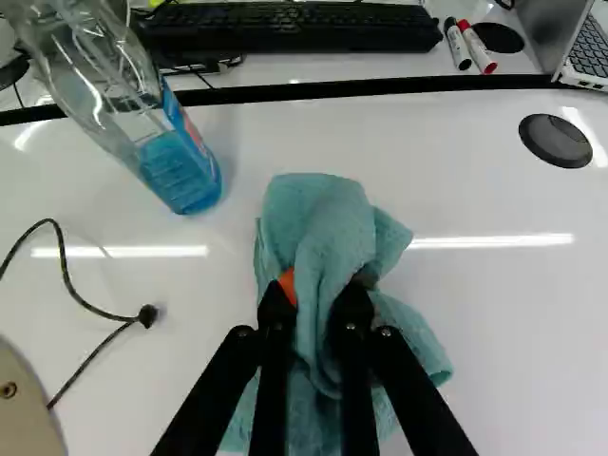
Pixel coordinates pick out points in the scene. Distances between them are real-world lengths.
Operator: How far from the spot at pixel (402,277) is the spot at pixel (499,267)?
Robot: roughly 94mm
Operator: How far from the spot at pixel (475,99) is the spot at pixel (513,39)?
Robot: roughly 177mm
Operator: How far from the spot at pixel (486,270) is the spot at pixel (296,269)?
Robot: roughly 195mm
